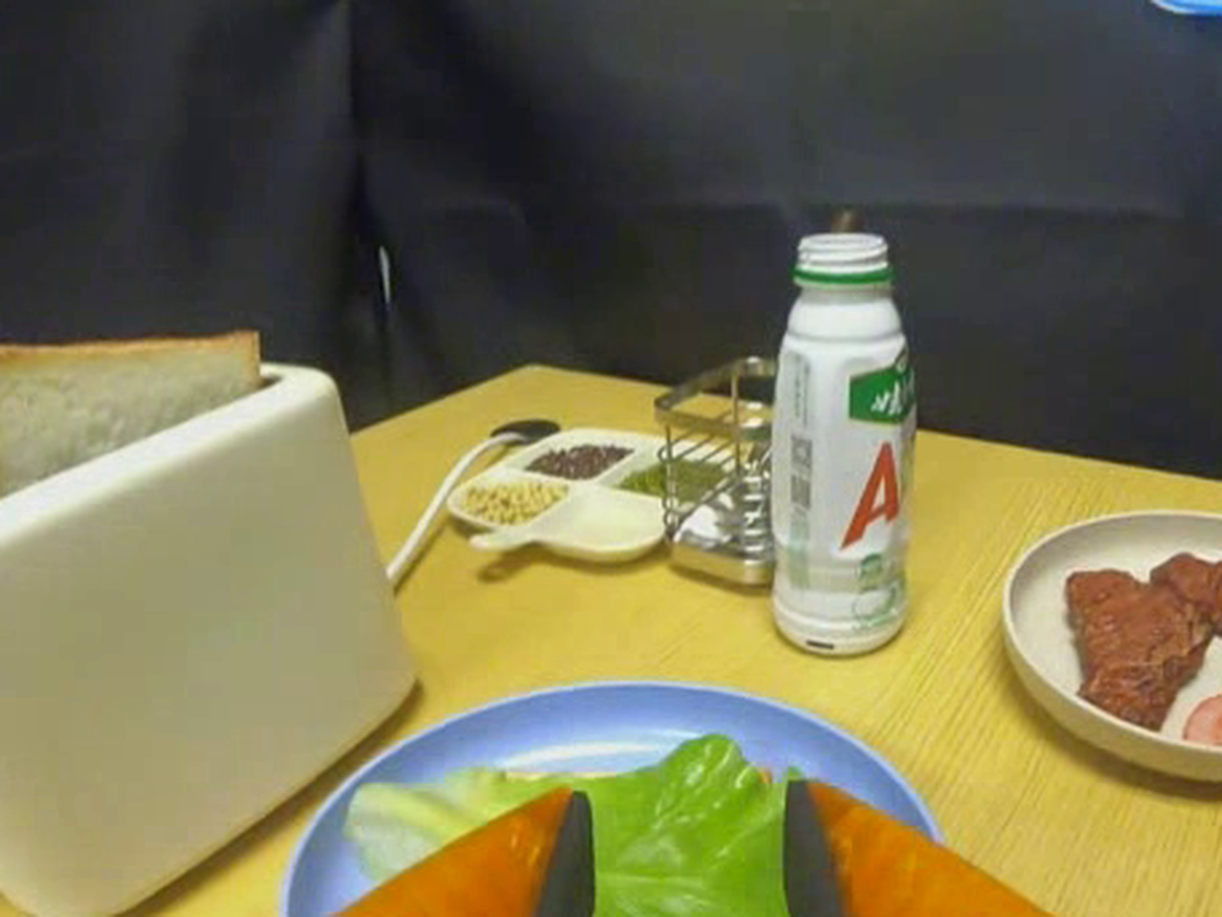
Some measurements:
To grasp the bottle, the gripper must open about 6 centimetres.
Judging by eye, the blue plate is 31 centimetres from the camera.
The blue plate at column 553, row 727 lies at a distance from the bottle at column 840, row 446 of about 17 centimetres.
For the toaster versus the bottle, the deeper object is the bottle.
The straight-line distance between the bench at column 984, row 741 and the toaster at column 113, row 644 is 32 centimetres.
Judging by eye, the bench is 32 centimetres from the camera.
